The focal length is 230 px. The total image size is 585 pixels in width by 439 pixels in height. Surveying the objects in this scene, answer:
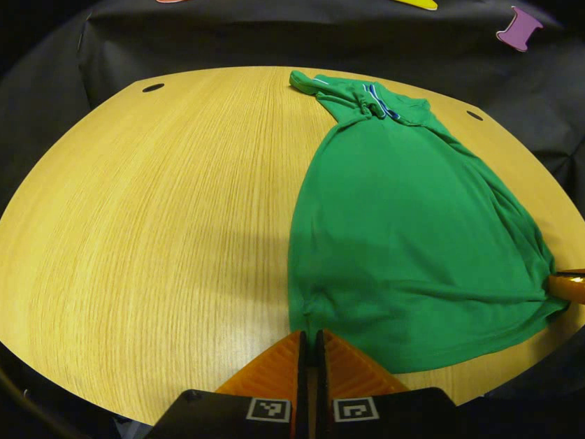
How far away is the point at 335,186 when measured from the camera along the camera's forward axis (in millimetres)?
189

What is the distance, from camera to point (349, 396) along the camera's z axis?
0.055 m

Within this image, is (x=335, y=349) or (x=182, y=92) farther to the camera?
(x=182, y=92)

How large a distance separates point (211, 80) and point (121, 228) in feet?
1.353

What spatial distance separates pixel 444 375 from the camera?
0.303 ft

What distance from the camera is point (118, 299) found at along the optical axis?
0.377 ft

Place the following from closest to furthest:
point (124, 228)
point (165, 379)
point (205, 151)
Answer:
point (165, 379), point (124, 228), point (205, 151)

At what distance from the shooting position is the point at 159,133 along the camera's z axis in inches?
9.17

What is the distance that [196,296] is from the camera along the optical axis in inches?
4.98

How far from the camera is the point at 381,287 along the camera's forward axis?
5.15 inches

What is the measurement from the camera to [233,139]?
0.227 m

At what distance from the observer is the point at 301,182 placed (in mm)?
193

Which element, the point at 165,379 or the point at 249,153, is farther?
the point at 249,153

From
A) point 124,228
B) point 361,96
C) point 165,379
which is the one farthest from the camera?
point 361,96

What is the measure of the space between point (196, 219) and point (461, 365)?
0.806 feet

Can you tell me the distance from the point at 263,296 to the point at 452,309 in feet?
0.457

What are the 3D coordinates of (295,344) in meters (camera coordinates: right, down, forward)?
(0.001, 0.073, 0.099)

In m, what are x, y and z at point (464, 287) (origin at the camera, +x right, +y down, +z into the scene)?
(0.136, 0.059, 0.131)

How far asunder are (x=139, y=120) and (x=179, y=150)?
6.34 inches

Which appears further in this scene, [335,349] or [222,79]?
[222,79]

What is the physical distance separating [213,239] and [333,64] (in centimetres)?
60.0

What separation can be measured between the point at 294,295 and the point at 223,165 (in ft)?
0.482

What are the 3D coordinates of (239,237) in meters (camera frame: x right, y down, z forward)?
(-0.038, 0.014, 0.156)
